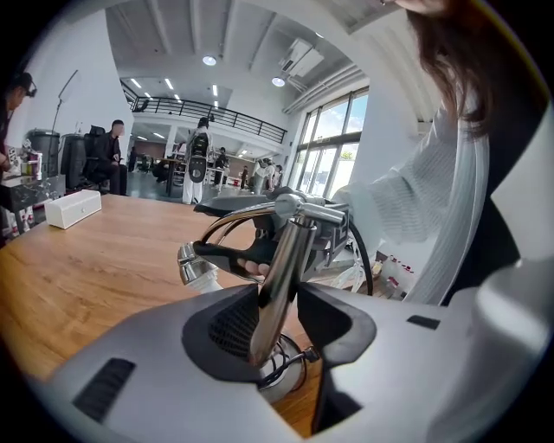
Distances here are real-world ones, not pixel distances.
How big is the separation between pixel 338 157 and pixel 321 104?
2969 mm

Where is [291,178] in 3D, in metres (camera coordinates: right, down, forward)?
(0.676, -2.034, 5.993)

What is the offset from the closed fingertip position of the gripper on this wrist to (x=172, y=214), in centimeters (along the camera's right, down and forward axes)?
(-53.4, -9.1, 44.8)

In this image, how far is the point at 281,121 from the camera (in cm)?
571.5

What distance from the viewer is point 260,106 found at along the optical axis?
5.062 metres

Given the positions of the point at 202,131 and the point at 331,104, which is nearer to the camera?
the point at 202,131

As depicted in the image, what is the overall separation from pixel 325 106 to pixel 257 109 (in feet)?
10.213

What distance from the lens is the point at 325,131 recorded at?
13.615 feet

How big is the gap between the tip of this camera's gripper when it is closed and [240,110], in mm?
7262

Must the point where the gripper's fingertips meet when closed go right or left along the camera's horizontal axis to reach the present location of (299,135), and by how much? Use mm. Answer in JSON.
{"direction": "right", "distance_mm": 1014}

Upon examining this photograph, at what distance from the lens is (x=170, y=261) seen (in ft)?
0.979

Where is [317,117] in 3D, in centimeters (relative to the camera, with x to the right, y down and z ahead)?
(168.5, -437.9, 449.3)

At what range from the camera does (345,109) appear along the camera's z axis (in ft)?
10.728

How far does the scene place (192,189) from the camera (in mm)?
2112

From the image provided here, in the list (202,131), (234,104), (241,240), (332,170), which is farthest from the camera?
(234,104)

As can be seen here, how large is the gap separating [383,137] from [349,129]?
1.592 m

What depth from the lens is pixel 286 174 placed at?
19.327 feet

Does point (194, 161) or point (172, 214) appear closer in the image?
point (172, 214)

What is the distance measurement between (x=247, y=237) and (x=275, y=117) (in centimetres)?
726.2

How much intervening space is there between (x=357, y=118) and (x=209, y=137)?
406.0 centimetres

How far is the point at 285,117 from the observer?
222.97 inches

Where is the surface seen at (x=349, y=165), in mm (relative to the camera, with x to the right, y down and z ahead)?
(2057, -1594, 3282)

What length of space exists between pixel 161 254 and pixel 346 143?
4.512m

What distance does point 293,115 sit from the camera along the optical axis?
554.8 cm

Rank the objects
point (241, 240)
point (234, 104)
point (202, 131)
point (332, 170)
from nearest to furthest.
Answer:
point (241, 240)
point (202, 131)
point (332, 170)
point (234, 104)

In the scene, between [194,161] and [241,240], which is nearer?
[241,240]
